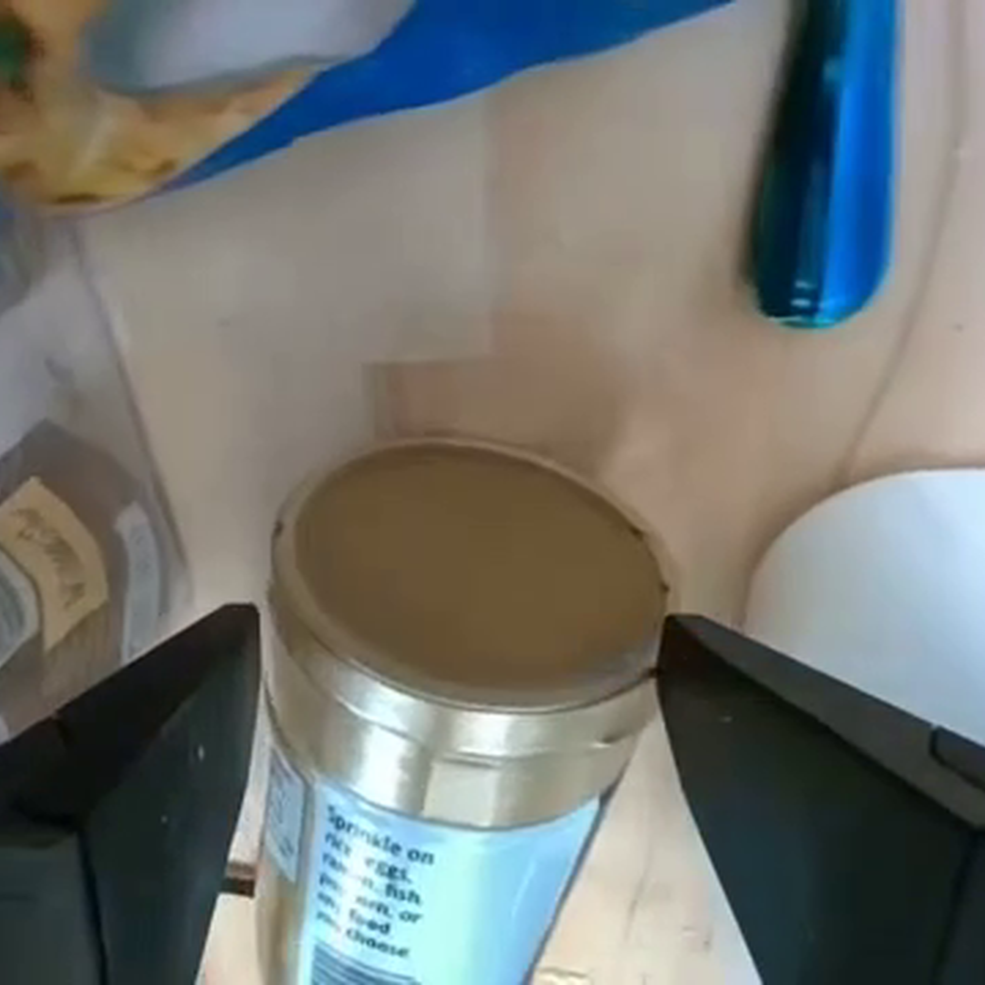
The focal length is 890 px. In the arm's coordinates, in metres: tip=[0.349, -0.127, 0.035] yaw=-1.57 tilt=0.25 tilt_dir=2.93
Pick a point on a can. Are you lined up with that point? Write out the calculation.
Can: pixel (469, 575)
Spot straight below the gripper: (467, 649)
Offset right in the picture ≈ 0.000 m
Offset up in the picture ≈ 0.006 m
Picture right, in the arm's axes = (cos(yaw), sin(yaw)) = (cos(-1.57), sin(-1.57)) = (0.001, -1.000)
Picture up, in the arm's axes = (-sin(yaw), cos(yaw)) = (1.000, 0.001)
Move = offset right · picture right + offset up · picture up = 0.000 · (0.001, -1.000) + 0.006 · (1.000, 0.001) = (0.006, 0.000) m
New position = tip + move = (0.349, -0.127) + (0.006, 0.000) = (0.355, -0.127) m
Distance to move = √(0.006² + 0.000²) = 0.006 m
Lined up (within 0.02 m)? 0.006 < 0.02, so yes
